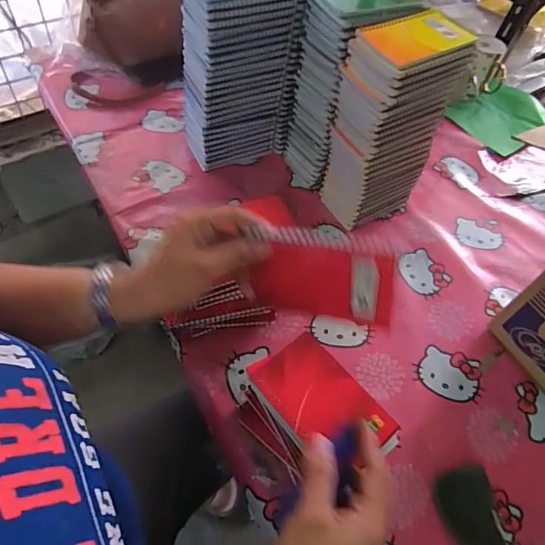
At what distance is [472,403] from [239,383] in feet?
1.00

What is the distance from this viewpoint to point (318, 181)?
0.75 meters

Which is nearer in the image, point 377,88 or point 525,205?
point 377,88

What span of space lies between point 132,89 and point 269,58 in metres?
0.35

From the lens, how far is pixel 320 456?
1.066ft

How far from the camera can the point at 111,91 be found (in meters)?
0.87

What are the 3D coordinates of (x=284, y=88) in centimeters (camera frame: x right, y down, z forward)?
(2.0, -29.7, 70.6)

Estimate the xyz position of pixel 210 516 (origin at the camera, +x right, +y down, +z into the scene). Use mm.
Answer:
(-153, 602, 1077)

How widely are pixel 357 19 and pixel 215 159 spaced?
0.31 metres

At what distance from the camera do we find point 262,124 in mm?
744

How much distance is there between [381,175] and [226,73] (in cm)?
27.1

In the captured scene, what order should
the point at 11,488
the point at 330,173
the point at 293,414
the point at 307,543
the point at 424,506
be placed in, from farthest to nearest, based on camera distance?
the point at 330,173
the point at 424,506
the point at 293,414
the point at 307,543
the point at 11,488

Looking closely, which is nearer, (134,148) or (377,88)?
(377,88)

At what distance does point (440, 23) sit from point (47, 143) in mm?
910

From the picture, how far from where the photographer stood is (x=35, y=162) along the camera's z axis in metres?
1.04

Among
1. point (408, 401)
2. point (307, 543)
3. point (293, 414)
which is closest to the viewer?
point (307, 543)

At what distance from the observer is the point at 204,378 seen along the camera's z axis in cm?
55.7

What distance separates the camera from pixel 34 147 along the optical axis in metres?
1.05

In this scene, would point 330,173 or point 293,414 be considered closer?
point 293,414

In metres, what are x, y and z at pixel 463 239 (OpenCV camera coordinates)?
(0.319, -0.055, 0.727)

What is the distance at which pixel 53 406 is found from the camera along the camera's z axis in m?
0.28

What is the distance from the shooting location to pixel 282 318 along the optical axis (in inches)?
24.12

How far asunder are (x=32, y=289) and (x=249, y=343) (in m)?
0.29
